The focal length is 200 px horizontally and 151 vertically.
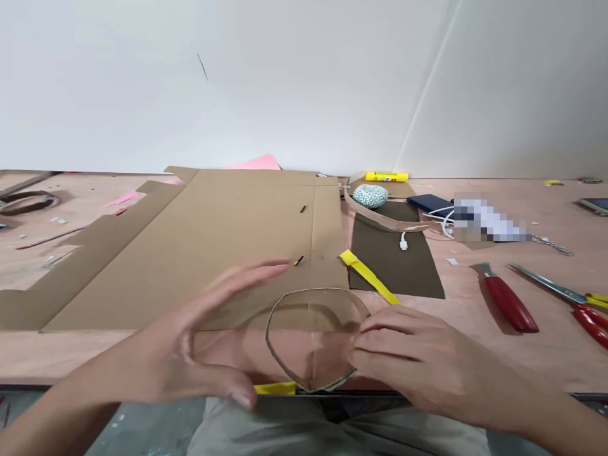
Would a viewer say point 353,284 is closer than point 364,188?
Yes

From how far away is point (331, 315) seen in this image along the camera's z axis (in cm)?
26.2

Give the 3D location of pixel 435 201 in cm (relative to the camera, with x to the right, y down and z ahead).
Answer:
(30.3, -8.0, 43.0)

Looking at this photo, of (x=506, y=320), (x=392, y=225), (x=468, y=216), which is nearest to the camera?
(x=506, y=320)

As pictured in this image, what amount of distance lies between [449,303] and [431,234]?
0.175m

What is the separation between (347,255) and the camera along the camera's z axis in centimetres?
31.7

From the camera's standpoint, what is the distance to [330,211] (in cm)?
42.2

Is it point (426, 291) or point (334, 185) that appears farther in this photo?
point (334, 185)

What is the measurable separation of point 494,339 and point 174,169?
2.607ft

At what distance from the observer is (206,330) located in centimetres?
26.6

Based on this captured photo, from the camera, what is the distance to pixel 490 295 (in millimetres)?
268

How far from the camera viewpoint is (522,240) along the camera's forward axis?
35.1cm

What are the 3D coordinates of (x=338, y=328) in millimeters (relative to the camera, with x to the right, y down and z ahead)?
(45, 169, 251)

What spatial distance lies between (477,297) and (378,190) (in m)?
0.304

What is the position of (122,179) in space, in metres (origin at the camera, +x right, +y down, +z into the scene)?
(-0.512, -0.186, 0.630)

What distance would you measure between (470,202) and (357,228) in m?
0.291

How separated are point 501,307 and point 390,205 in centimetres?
31.1

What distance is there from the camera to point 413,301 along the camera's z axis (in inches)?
10.70

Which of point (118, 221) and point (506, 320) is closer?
point (506, 320)

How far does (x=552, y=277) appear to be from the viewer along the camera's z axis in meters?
0.282

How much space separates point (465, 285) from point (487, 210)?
0.821ft

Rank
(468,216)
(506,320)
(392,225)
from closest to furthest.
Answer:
(506,320), (392,225), (468,216)

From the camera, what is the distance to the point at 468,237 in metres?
0.416
